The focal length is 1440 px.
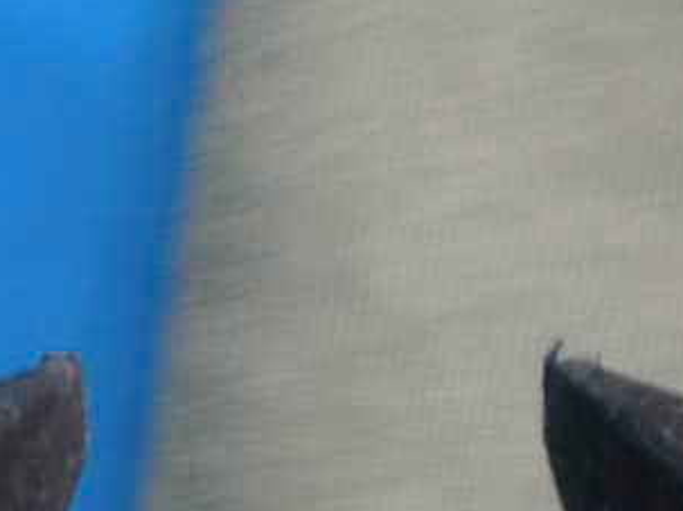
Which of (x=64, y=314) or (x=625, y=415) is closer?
(x=625, y=415)

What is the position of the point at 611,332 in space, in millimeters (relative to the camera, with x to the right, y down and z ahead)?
(39, 11, 208)

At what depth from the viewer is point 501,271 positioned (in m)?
0.20

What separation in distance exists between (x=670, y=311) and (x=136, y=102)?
0.272 feet

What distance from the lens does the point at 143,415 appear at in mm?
198

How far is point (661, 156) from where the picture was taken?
21.6 centimetres

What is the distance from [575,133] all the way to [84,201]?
7.2 centimetres

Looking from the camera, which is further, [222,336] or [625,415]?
[222,336]

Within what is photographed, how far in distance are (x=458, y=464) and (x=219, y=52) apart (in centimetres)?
6.8

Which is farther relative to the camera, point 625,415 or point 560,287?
point 560,287

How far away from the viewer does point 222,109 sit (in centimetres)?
20.5

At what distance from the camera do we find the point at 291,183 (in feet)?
0.66

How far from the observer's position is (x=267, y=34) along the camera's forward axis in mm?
207

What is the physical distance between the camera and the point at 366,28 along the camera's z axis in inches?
8.18

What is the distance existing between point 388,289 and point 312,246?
0.040ft

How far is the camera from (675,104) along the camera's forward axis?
21.7cm

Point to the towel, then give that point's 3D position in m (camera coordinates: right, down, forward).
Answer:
(539, 149), at (0.029, -0.015, 0.211)

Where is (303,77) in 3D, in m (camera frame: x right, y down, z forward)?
(-0.005, -0.025, 0.206)
